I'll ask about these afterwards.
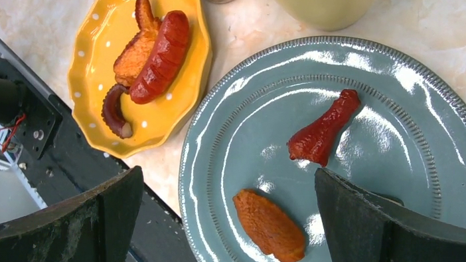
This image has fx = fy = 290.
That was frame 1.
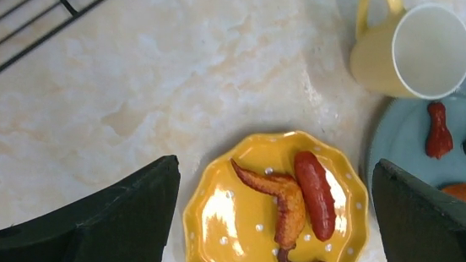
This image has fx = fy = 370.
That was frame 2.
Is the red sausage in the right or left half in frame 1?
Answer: left
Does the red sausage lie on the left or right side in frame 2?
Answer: right
